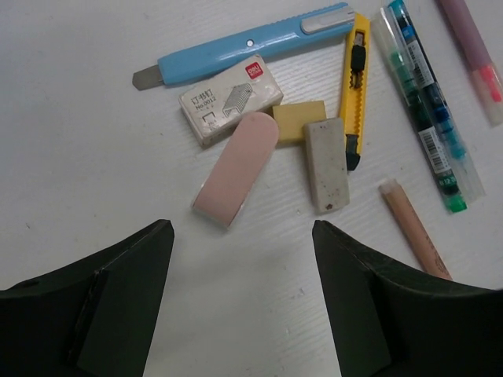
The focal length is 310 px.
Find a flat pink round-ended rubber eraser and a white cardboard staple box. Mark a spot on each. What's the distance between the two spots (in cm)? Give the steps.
Flat pink round-ended rubber eraser: pixel (236, 168), depth ~ 16.3 cm
White cardboard staple box: pixel (229, 99), depth ~ 18.0 cm
Difference in the image plane ~ 4.2 cm
Depth difference = 18.0 - 16.3 = 1.7 cm
Distance = sqrt(difference in the image plane**2 + depth difference**2) = sqrt(4.2**2 + 1.7**2) = 4.5 cm
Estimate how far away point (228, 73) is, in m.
0.180
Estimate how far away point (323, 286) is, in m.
0.130
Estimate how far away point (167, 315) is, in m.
0.189
